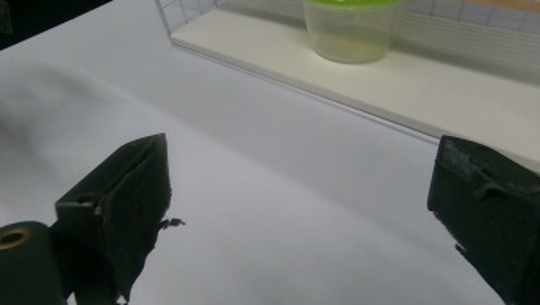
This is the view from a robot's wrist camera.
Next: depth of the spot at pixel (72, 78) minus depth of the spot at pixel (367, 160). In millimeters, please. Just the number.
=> 129
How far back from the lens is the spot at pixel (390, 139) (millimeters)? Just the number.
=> 252
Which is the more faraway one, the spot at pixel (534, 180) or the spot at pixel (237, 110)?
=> spot at pixel (237, 110)
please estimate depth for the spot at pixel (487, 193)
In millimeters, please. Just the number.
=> 67
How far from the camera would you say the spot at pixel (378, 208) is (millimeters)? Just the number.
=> 215
